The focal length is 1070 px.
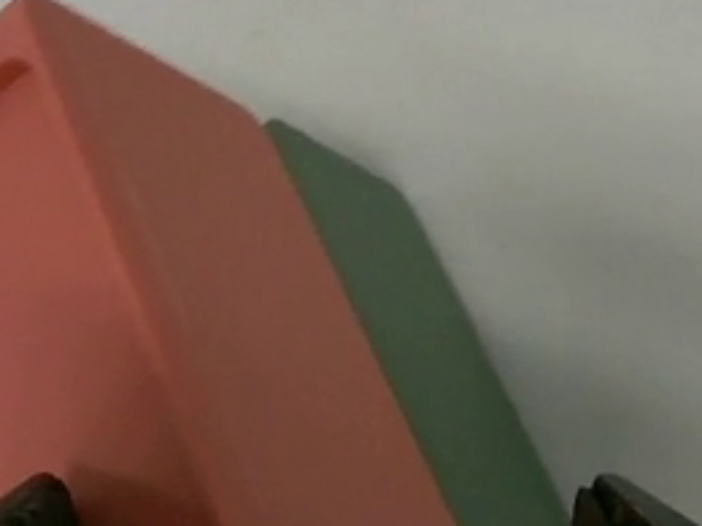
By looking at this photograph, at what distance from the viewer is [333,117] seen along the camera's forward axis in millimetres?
302

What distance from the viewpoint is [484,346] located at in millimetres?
273

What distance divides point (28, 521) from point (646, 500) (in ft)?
0.25

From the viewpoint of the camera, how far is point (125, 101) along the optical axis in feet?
0.55

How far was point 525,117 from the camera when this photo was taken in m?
0.28

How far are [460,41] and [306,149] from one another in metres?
0.07

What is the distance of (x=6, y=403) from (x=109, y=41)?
6.1 cm

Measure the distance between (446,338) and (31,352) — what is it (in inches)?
4.83

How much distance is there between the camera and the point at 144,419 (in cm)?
14.0

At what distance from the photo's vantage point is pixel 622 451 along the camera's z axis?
254 millimetres

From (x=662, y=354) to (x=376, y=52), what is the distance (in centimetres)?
11.4

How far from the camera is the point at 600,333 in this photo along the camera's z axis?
0.26 metres

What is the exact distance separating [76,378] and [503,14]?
0.585 feet

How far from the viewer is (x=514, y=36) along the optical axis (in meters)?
0.28

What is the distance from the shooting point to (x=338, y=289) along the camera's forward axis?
206 millimetres

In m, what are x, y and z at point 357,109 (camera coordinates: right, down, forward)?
(0.002, -0.042, 0.299)

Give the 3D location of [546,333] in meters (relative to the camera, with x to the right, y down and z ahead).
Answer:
(0.049, 0.018, 0.266)

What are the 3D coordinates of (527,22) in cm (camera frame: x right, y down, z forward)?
(4.6, -6.2, 28.1)
